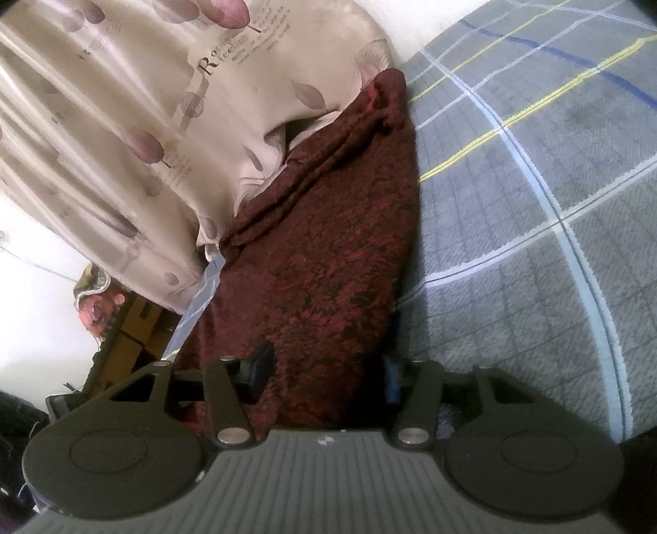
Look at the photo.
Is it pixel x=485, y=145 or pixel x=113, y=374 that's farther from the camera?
pixel x=113, y=374

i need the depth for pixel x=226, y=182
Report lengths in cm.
approx. 77.5 cm

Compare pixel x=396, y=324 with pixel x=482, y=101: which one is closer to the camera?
pixel x=396, y=324

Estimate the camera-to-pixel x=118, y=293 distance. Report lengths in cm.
approx. 121.2 cm

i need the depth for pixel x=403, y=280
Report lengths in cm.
approx. 18.3 cm

